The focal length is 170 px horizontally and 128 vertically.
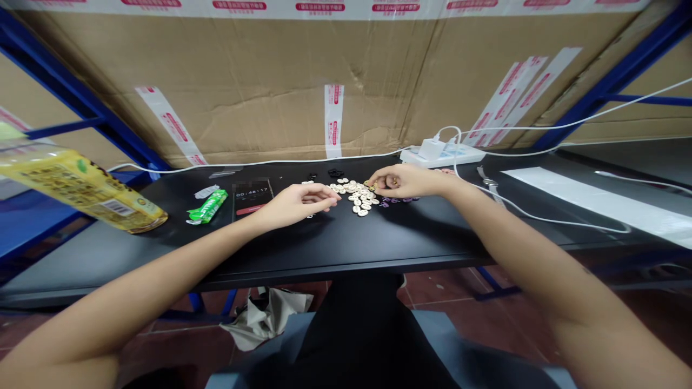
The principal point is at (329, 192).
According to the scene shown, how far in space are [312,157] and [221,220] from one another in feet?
1.005

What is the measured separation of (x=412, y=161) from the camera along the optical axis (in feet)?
1.473

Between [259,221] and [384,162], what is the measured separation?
1.464 ft

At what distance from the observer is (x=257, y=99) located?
1.310 feet

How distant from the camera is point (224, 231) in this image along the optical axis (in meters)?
0.211

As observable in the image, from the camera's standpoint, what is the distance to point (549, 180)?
0.385 meters

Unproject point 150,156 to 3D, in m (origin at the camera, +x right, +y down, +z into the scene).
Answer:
(-0.480, -0.129, 0.458)

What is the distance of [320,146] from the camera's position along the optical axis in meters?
0.491

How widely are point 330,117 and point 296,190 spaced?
0.325 m

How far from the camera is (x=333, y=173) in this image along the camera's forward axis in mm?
421

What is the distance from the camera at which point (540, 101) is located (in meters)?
0.438

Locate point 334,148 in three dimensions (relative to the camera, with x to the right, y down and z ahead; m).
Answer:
(0.008, -0.171, 0.495)

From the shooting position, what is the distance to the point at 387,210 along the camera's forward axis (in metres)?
0.313

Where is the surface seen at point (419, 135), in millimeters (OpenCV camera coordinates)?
(247, -214, 482)

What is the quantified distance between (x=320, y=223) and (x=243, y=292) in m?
0.966

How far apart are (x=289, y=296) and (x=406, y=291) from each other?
58.9cm

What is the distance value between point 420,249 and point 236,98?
55.1 cm

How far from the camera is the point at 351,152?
0.509 meters
